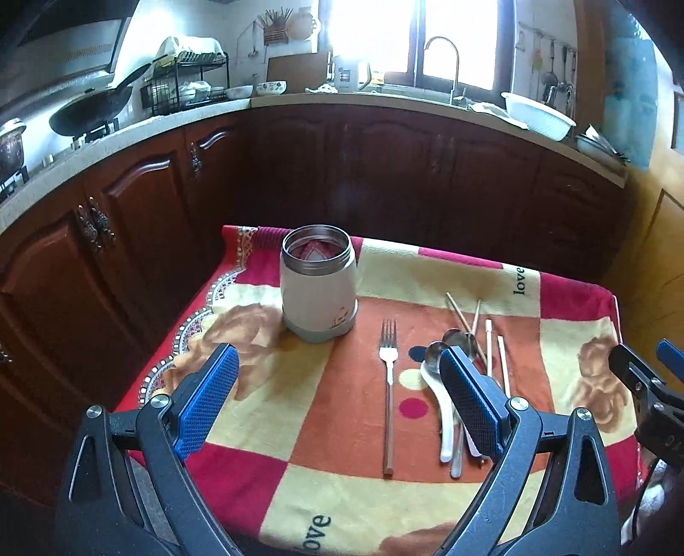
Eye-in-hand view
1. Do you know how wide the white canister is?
9.1 cm.
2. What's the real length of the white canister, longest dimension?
15.2 cm.
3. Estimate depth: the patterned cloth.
22.5 cm.
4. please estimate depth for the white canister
30.1 cm.
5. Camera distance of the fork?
36.1 cm.
